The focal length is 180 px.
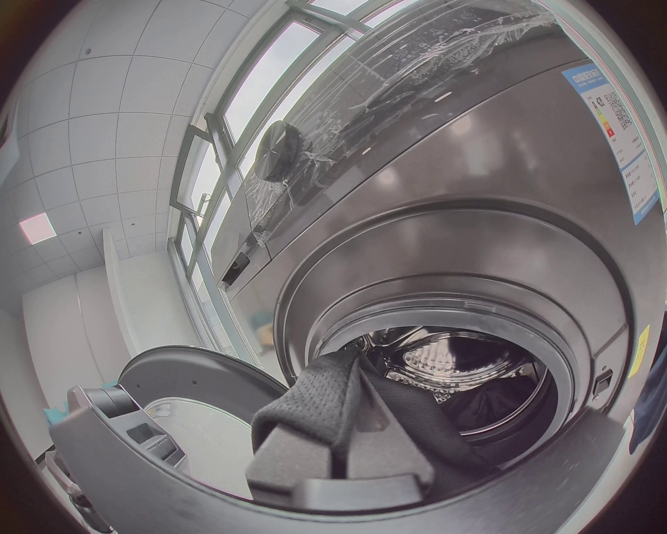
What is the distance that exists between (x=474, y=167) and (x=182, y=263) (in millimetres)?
4130

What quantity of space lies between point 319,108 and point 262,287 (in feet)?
0.697

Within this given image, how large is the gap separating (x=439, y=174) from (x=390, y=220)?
0.045 meters

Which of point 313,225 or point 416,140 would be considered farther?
point 313,225

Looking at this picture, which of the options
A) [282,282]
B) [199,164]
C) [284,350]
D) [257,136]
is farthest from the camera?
[199,164]

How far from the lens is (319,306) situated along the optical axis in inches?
7.60

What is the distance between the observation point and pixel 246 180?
208mm

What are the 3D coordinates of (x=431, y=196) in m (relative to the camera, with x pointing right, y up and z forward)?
(0.061, 0.044, 0.100)

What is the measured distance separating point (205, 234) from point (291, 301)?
260.8cm

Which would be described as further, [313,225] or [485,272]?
[313,225]

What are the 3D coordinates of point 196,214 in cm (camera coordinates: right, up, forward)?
(-187.2, 70.9, 203.9)

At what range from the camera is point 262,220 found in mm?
183

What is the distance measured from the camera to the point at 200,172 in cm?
178.3

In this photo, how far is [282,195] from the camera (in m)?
0.159

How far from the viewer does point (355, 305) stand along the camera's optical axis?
0.545ft

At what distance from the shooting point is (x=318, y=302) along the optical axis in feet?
0.632

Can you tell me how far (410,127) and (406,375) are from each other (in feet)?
1.985

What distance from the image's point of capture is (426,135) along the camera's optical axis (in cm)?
8.8

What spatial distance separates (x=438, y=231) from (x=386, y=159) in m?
0.059

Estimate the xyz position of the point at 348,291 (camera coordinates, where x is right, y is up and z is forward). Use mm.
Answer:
(14, -24, 168)

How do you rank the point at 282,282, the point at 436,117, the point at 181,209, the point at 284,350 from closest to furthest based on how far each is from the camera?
the point at 436,117 < the point at 282,282 < the point at 284,350 < the point at 181,209

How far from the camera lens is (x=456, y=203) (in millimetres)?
94

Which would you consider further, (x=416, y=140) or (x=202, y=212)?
(x=202, y=212)
